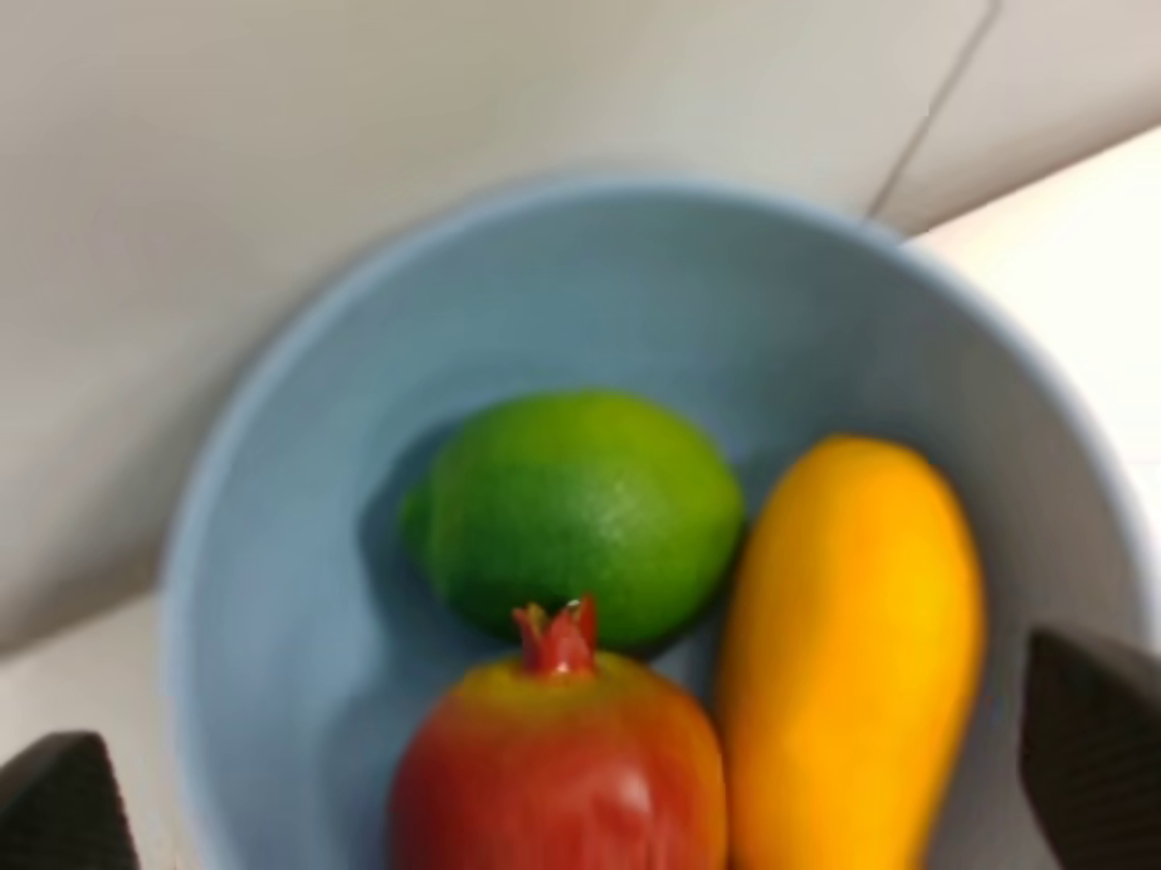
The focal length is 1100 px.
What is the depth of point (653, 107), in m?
0.27
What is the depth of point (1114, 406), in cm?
34.4
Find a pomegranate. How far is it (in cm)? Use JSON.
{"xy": [561, 771], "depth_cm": 20.6}
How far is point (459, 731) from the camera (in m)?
0.22
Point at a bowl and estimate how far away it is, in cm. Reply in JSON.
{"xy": [292, 544], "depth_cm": 25.9}
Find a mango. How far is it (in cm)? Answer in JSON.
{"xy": [855, 653], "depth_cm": 24.0}
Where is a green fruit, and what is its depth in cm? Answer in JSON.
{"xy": [579, 506], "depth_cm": 24.8}
